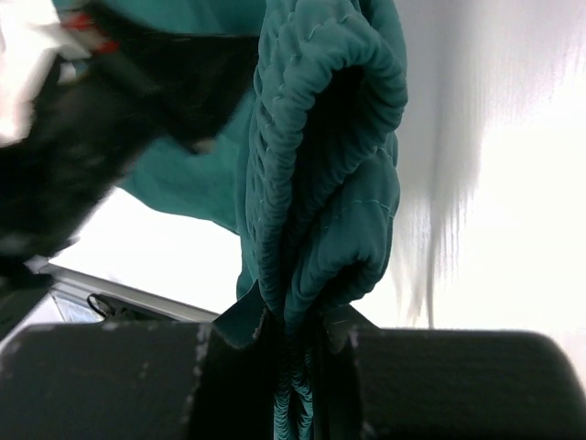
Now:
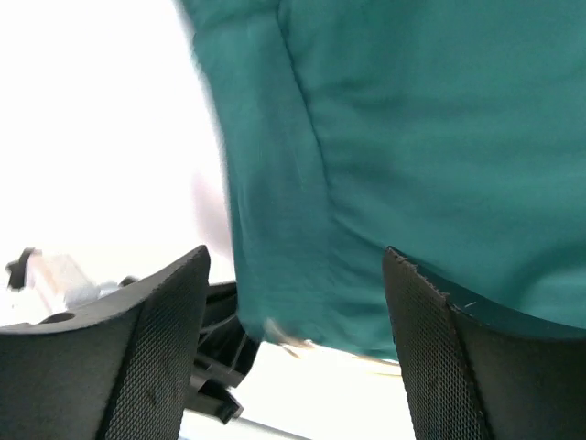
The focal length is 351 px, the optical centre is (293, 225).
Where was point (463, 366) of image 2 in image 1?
on the gripper
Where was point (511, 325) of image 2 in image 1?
on the gripper
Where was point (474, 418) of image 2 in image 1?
on the gripper
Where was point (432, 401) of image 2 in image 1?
on the gripper
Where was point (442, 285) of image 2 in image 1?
on the gripper
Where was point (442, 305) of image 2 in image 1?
on the gripper
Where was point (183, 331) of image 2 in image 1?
on the gripper
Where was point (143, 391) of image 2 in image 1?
on the gripper
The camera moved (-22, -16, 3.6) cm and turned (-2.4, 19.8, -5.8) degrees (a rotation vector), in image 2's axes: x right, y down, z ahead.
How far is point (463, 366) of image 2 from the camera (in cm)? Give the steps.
Same point in image 1: it moves with the camera, so can't triangulate
Depth by eye ≈ 7.4 cm
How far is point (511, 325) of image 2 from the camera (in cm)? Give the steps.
Same point in image 1: it moves with the camera, so can't triangulate
Depth by eye ≈ 7.3 cm
